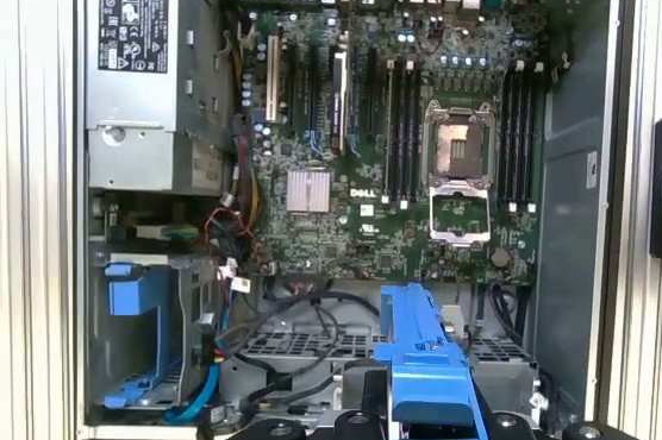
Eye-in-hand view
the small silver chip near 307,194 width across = 0.044 m
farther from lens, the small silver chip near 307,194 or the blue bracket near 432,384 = the small silver chip
